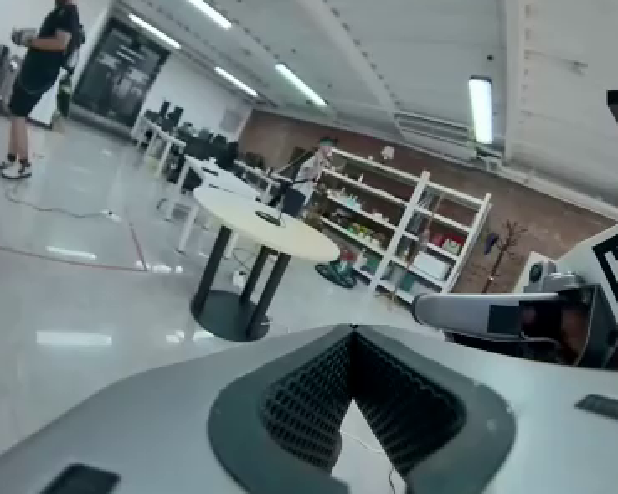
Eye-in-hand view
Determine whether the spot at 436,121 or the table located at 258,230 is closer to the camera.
table located at 258,230

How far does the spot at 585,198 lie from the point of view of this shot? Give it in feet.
7.1

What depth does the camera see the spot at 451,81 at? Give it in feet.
7.3

